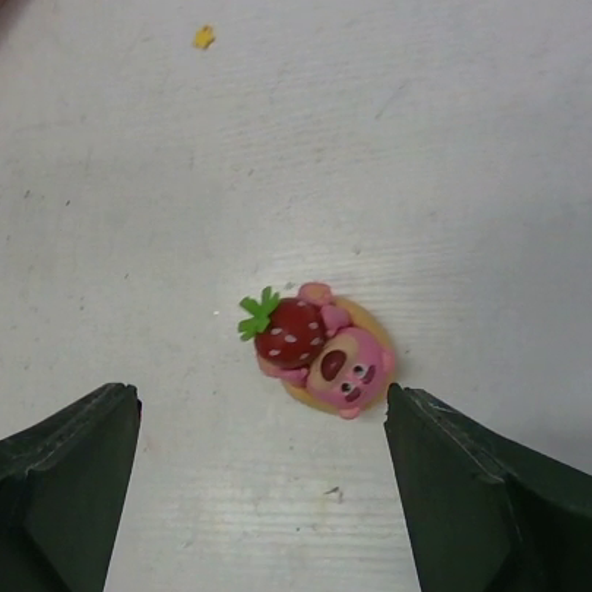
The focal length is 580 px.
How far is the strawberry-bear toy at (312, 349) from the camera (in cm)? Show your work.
True span ≈ 4.9 cm
Edge pixels: (284, 383), (352, 301)
Apparent span = √((352 − 284)² + (383 − 301)²) = 107 px
Distance = focal length × true span / apparent span = 580 × 4.9 / 107 = 26.6 cm
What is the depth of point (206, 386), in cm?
29.9
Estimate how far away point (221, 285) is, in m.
0.30
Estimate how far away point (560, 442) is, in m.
0.24
